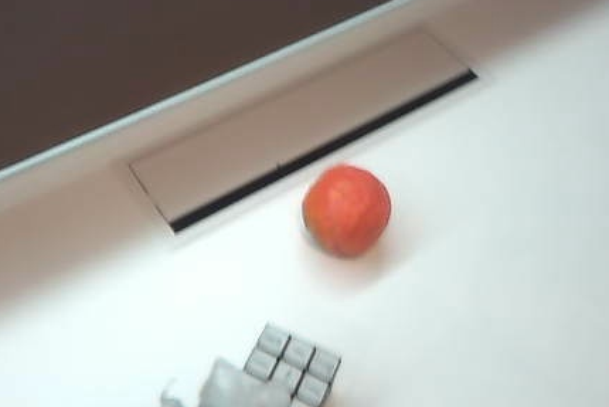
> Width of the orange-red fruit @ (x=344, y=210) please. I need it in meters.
About 0.072 m.
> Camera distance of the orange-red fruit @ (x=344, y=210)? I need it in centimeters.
Its depth is about 50.0 cm.
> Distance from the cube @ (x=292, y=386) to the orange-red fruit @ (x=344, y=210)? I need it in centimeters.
Just about 14.4 cm.
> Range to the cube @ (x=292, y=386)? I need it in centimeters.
The camera is 42.2 cm from the cube @ (x=292, y=386).
